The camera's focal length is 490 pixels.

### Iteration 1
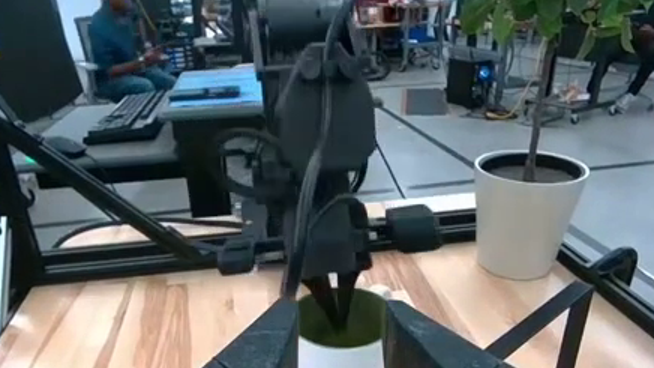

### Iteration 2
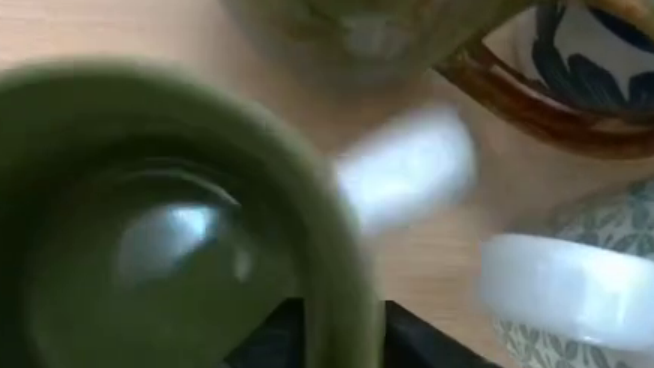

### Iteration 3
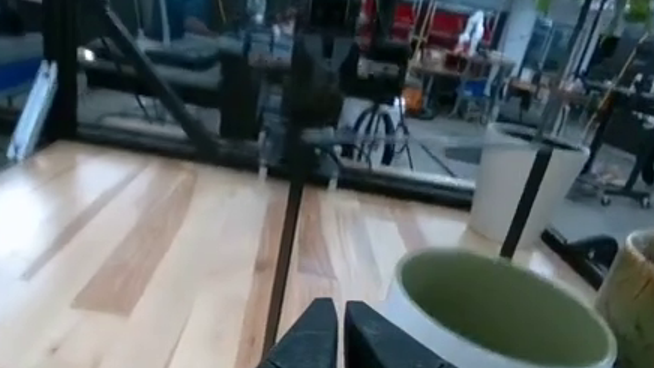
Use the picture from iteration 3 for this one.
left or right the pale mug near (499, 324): right
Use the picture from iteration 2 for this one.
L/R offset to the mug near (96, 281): left: 7 cm
